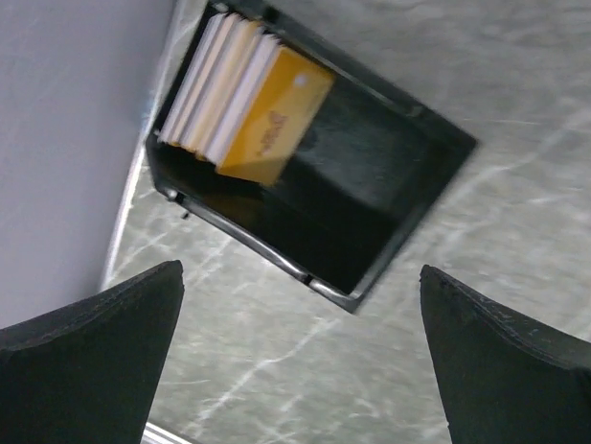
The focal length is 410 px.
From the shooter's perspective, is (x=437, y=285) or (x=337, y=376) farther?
(x=337, y=376)

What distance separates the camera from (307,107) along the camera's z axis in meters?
0.282

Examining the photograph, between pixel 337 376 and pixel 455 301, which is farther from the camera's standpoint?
pixel 337 376

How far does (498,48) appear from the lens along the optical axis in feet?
0.843

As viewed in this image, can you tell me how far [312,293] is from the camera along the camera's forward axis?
332 mm

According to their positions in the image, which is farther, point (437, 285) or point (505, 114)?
point (505, 114)

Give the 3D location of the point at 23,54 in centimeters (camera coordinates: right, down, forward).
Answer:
(-14.6, -9.0, 22.8)

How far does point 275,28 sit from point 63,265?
0.868ft

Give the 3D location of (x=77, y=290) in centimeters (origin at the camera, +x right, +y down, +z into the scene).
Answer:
(-20.1, 6.3, 38.9)

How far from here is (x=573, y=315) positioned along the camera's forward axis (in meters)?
0.291

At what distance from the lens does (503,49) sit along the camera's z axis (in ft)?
0.841

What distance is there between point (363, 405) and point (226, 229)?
0.210m

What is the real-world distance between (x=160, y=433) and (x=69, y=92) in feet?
1.049

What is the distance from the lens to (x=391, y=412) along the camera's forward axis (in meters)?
0.347

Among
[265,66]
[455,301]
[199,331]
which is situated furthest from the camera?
[199,331]

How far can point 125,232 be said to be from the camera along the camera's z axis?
35.4 centimetres

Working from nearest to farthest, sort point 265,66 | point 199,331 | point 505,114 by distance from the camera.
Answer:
point 265,66 → point 505,114 → point 199,331

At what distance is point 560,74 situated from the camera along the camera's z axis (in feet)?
0.829

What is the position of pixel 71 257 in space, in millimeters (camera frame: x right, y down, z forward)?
(-189, 30, 357)

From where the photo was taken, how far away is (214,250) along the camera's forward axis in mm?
340

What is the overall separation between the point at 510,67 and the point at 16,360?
11.44 inches

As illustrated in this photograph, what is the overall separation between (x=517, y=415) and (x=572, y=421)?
0.057ft

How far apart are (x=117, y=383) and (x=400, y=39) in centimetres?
25.5
